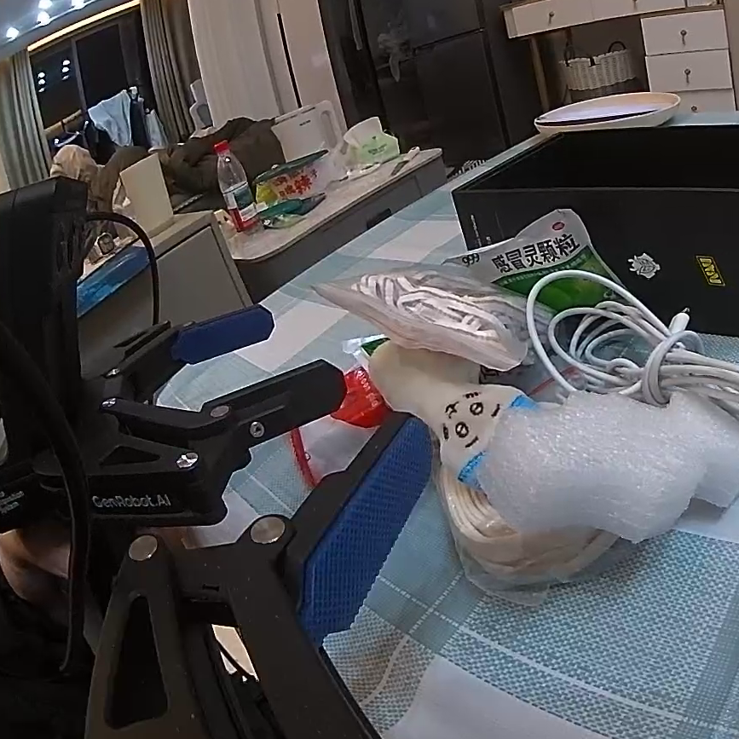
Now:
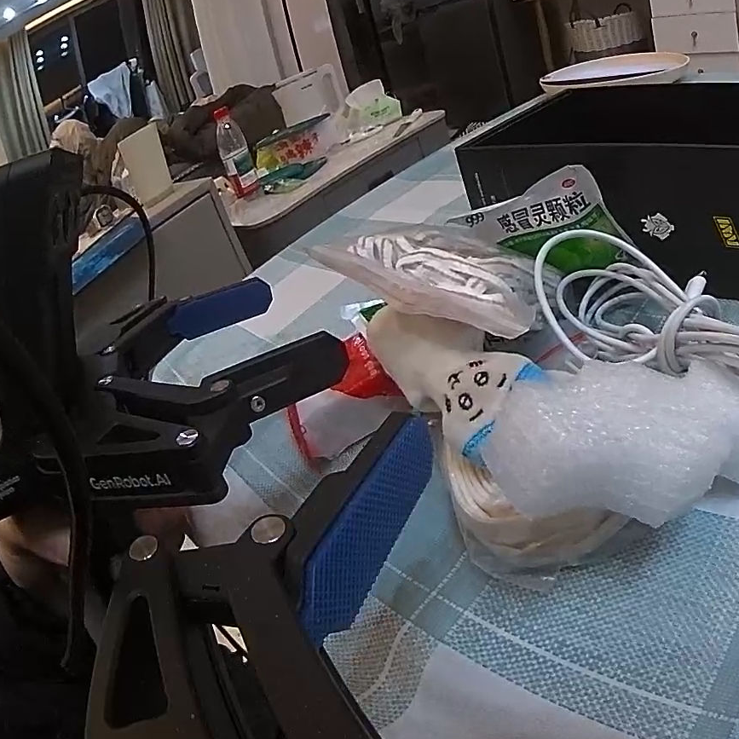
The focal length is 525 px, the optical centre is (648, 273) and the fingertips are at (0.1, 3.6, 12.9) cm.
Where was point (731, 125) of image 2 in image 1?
[716, 167]
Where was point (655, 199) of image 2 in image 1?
[641, 240]
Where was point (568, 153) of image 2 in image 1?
[558, 197]
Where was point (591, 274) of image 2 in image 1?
[581, 312]
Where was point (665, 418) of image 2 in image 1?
[644, 444]
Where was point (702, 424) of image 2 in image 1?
[679, 450]
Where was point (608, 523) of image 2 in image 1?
[595, 543]
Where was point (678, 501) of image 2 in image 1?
[655, 520]
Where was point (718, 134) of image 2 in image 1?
[704, 175]
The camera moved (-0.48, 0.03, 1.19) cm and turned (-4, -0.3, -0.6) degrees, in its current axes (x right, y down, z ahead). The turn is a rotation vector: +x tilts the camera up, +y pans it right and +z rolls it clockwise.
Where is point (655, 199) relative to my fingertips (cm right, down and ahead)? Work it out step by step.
Match in image 1: (641, 240)
Lens distortion: small
With the camera's turn undone = (641, 240) rotated by (4, 0.3, 0.6) degrees = (644, 203)
Shift in x = 644 − 655 = -11 px
Pixels from centre = 644 − 648 = -4 px
Depth = (focal length × move right − pixels from centre × move ahead) / shift = (525 × (-0.48) − (-4) × 1.19) / (-11) = (-252 − (-4.76)) / (-11) = -247.24 / (-11) = 22.5 cm
Right of the camera = (x − centre x) × depth / focal length = (655 − 648) × 22.5 / 525 = 0.3 cm
Down from the camera = (y − centre y) × depth / focal length = (199 − 273) × 22.5 / 525 = -3.2 cm
From the fingertips = (right, down, depth) − fingertips = (0.3, -3.2, 22.5) − (0.1, 3.6, 12.9) = (0.2, -6.8, 9.6) cm
Between the fingers? no
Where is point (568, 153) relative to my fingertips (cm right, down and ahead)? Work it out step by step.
Match in image 1: (558, 197)
Lens distortion: small
With the camera's turn undone = (558, 197) rotated by (4, 0.3, 0.6) degrees = (561, 158)
Shift in x = 561 − 568 = -7 px, too small to triangulate
Depth ≈ 23.5 cm
Right of the camera ≈ -3.7 cm
Down from the camera ≈ -5.5 cm
From the fingertips = (right, down, depth) − fingertips = (-3.7, -5.5, 23.5) − (0.1, 3.6, 12.9) = (-3.8, -9.1, 10.6) cm
Between the fingers? no
